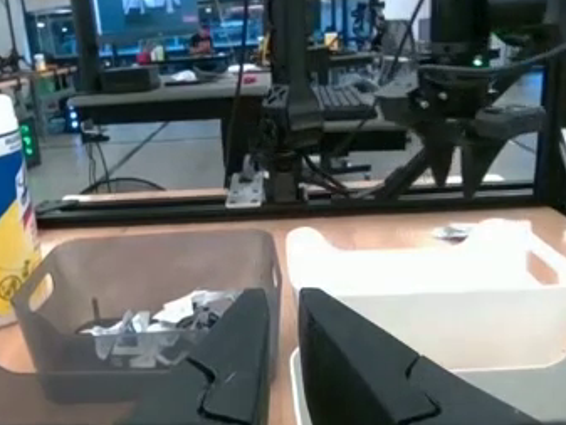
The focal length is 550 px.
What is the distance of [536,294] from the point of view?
375 mm

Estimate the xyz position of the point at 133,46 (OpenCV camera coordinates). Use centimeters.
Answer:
(-34.9, -38.6, 123.4)

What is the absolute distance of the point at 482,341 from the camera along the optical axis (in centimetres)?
38.9

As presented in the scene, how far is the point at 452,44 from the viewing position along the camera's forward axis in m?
0.53

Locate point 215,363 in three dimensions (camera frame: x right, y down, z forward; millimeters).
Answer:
(-9, 20, 72)

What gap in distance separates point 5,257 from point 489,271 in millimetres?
434

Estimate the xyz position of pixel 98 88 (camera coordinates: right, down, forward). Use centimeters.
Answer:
(-40.1, -26.9, 114.1)

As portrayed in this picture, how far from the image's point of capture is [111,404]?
0.38 meters

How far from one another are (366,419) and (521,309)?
348 millimetres

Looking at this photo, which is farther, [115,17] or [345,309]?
[115,17]

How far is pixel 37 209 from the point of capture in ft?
2.65

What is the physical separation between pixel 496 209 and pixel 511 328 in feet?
1.37

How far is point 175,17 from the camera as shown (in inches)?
56.86

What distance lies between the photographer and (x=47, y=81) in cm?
469.7

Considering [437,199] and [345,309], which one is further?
[437,199]

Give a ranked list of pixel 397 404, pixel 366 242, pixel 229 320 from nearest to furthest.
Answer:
pixel 397 404 < pixel 229 320 < pixel 366 242

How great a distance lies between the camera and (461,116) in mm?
530

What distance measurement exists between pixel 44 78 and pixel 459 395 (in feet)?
17.13

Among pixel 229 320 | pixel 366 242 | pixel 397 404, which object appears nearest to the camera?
pixel 397 404

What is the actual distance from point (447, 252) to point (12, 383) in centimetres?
37.3

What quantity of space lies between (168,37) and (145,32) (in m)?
0.14

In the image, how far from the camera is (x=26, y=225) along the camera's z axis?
19.43 inches

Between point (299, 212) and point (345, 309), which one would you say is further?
point (299, 212)
